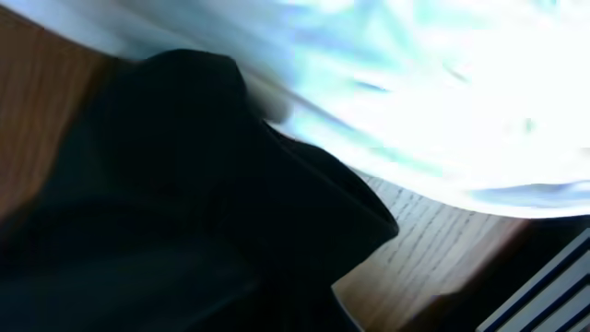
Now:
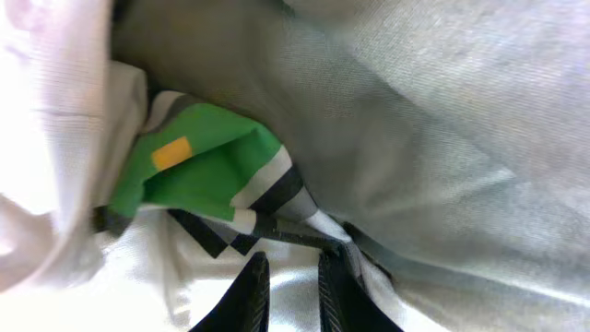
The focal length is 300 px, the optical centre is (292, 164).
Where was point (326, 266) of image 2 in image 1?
on the gripper
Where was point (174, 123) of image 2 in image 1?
out of view
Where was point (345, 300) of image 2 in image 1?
on the gripper
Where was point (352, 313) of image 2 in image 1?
on the gripper
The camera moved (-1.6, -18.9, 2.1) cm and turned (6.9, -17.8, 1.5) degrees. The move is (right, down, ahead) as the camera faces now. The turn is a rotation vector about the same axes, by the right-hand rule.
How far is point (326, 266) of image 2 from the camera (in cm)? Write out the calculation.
Match in image 1: it moves with the camera, so can't triangulate
Depth ~ 8.1 cm
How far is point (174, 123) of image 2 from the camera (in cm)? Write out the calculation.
Match in image 1: out of view, so can't triangulate
Depth ~ 9.2 cm
